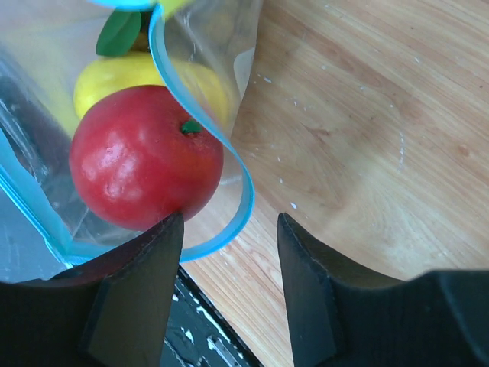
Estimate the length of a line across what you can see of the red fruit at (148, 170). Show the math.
Real size ≈ 7.4 cm
Edges: (89, 109), (193, 215)
Apparent size = sqrt((193 - 89)^2 + (215 - 109)^2) = 148 px
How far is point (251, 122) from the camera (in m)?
0.299
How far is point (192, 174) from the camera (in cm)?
14.6
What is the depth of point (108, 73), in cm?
18.9
